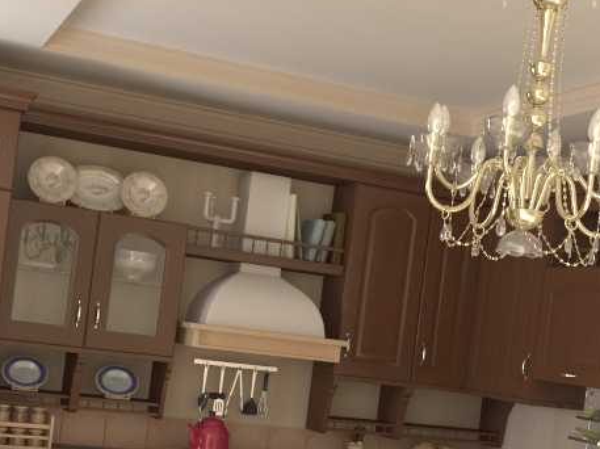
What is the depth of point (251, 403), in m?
5.670
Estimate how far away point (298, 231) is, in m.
5.591
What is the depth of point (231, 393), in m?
5.635
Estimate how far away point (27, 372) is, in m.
5.104
